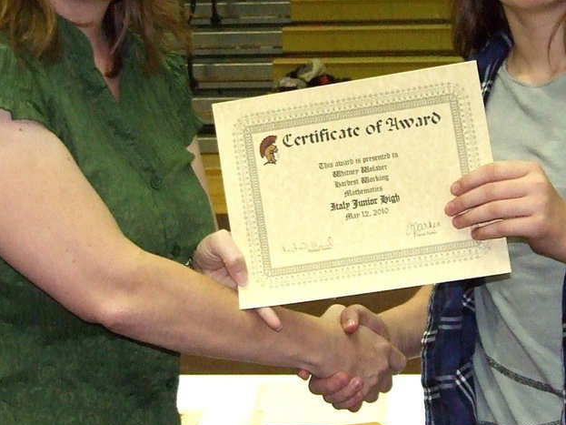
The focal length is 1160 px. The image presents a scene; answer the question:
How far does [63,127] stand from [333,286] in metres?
0.39

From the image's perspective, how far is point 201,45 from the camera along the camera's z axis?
10592 mm

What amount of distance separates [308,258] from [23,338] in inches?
14.3

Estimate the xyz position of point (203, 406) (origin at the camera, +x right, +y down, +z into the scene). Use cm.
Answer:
(-15, 37, 225)

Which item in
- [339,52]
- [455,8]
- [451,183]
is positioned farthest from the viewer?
[339,52]

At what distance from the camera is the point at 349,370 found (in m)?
1.80

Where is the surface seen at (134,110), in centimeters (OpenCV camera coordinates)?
(-21, -14, 164)

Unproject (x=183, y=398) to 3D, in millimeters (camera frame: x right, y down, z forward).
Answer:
(-192, 360, 2308)

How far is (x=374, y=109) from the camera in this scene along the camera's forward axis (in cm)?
143

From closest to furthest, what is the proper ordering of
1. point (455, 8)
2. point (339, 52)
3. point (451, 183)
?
point (451, 183) < point (455, 8) < point (339, 52)

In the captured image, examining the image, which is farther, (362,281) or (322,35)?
(322,35)

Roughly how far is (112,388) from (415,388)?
3.00 ft

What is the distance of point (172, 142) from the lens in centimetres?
166

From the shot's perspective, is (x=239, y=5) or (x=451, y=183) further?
(x=239, y=5)

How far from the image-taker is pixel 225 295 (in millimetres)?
1530

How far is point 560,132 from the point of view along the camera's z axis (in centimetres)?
144

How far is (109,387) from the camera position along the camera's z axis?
59.8 inches

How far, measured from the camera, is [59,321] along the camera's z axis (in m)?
1.48

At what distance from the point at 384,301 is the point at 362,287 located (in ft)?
11.6

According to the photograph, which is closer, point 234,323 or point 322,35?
point 234,323

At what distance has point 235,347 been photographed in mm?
1550

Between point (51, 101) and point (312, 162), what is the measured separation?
34 centimetres

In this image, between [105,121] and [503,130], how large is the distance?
0.53 meters
